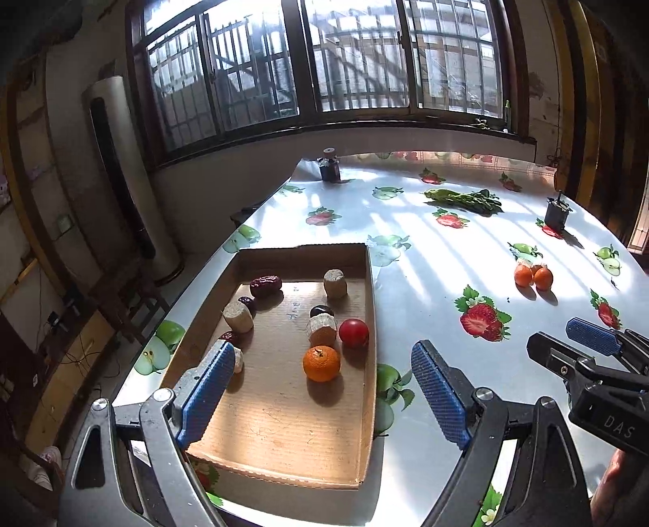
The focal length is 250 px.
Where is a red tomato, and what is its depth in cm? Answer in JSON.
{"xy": [355, 332], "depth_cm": 24.4}
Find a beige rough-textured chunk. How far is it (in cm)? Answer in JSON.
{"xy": [334, 279], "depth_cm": 30.2}
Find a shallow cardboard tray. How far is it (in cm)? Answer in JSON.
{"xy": [282, 427], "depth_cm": 19.3}
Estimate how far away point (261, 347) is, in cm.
26.8
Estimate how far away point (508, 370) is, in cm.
19.5
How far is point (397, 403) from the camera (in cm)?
20.0
